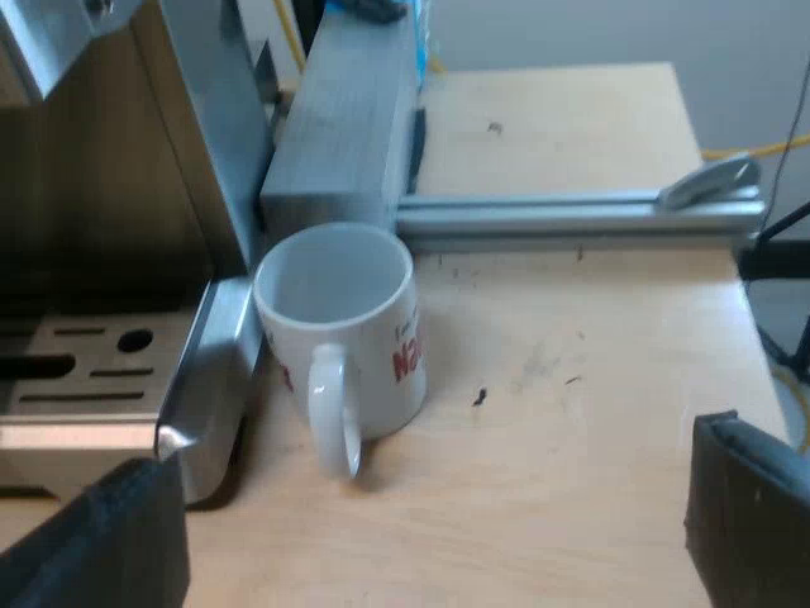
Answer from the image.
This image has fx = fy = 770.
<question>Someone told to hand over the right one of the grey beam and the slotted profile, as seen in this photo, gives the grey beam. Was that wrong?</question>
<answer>yes</answer>
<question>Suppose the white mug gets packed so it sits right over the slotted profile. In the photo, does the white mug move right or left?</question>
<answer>right</answer>
